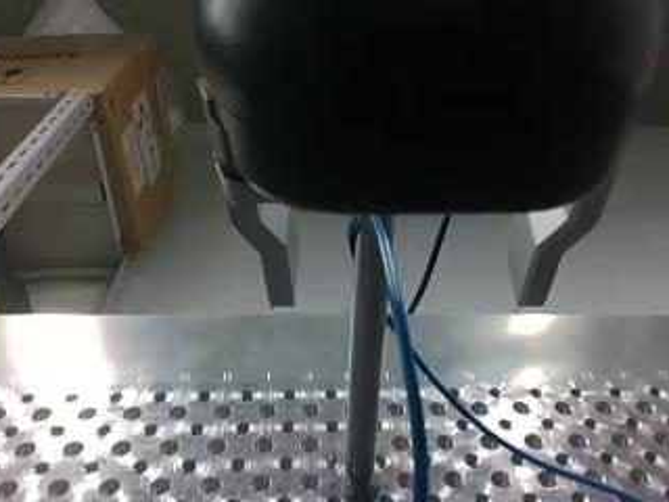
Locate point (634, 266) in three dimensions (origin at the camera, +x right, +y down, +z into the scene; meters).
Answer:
(0.784, 0.041, 1.640)

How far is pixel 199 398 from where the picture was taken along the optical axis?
0.988ft

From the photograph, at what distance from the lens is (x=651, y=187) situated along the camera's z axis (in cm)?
203.4

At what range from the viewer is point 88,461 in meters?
0.269

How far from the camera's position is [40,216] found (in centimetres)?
151.4

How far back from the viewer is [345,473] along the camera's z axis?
26.0 cm

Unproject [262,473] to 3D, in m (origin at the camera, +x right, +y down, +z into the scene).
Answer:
(-0.030, 0.093, 0.264)

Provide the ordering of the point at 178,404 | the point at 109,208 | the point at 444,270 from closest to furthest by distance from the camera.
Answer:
the point at 178,404, the point at 109,208, the point at 444,270

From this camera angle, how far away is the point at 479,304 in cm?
149.1

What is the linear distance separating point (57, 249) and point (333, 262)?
2.199 ft

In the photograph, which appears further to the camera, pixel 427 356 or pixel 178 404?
pixel 427 356

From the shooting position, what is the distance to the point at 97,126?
1.400 meters

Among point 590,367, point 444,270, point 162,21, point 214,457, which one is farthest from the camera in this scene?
point 162,21

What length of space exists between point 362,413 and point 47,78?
143.3 cm

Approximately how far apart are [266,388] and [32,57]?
5.091 feet

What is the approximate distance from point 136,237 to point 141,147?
22.8cm

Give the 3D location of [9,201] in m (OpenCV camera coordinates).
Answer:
(-0.497, -0.075, 0.997)

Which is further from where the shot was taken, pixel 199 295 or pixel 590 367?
pixel 199 295

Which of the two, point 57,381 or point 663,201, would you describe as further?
point 663,201

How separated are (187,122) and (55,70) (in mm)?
917

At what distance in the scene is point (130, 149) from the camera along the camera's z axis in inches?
60.50

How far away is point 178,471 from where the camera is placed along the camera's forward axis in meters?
0.265

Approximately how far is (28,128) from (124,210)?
272 mm
